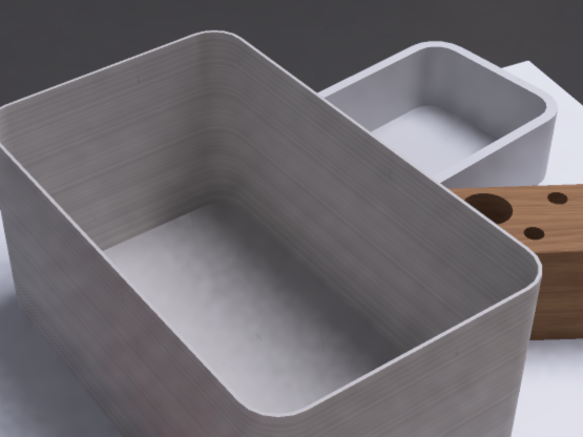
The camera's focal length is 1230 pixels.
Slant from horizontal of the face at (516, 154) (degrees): 90
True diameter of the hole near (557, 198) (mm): 11
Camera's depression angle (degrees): 39
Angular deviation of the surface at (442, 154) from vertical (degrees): 90
